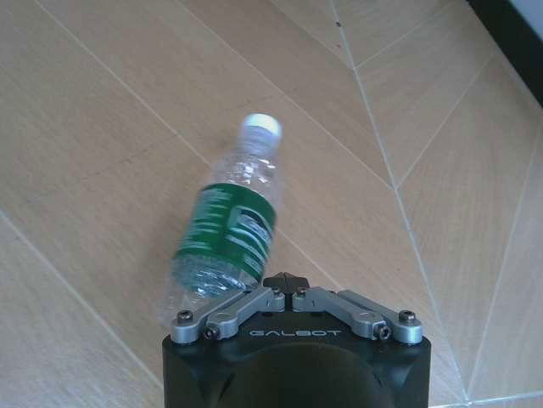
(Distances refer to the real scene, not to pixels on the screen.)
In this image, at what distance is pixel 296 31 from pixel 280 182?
26.7 centimetres

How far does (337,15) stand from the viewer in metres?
0.528

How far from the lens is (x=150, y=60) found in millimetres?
331

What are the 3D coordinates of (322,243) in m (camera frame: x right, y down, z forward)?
(0.048, 0.032, 0.293)

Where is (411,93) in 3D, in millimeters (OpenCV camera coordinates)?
(210, -164, 485)

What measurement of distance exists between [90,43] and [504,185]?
522mm

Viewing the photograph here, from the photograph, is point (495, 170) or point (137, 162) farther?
point (495, 170)

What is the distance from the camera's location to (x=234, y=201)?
0.645ft

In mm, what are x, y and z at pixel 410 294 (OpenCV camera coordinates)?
(128, 79, 299)

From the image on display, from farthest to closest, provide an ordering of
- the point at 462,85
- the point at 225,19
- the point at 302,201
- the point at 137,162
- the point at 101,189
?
the point at 462,85, the point at 225,19, the point at 302,201, the point at 137,162, the point at 101,189

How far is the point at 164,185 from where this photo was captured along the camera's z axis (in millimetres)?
266

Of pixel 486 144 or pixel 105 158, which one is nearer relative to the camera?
pixel 105 158

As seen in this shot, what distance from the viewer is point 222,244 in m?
0.179

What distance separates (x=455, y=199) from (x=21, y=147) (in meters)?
0.431

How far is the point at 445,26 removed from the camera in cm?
67.8

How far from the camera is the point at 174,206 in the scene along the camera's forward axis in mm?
260

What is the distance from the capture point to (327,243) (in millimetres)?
295

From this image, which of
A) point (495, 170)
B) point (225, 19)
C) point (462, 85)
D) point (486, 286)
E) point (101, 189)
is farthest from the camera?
point (462, 85)

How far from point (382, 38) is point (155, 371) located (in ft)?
1.870

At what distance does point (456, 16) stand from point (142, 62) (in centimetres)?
73.2

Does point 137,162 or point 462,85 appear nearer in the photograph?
point 137,162

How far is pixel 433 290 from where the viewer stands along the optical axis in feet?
1.021

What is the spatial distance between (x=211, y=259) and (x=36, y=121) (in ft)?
0.635
